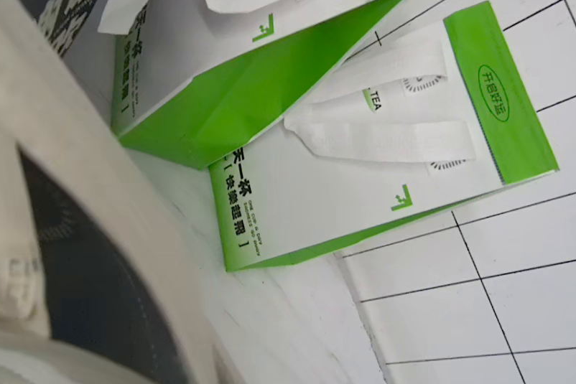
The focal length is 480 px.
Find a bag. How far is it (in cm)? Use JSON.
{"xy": [414, 133], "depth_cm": 33.1}
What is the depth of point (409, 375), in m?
0.583
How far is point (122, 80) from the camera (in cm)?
41.9
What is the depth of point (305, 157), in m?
0.395
